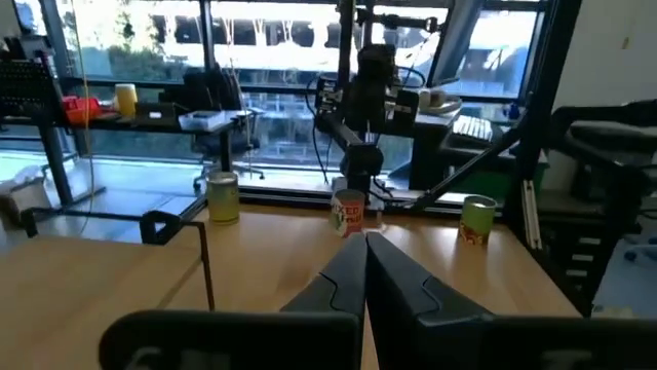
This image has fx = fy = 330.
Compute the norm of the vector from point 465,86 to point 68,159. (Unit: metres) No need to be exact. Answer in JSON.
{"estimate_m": 3.8}
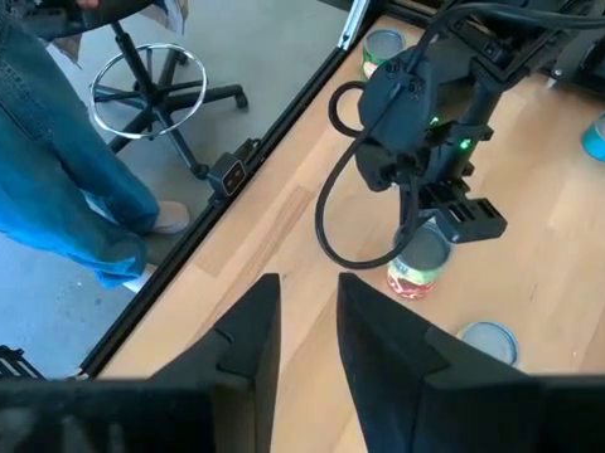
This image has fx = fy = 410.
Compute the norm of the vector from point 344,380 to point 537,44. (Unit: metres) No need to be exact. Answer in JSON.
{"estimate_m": 0.4}
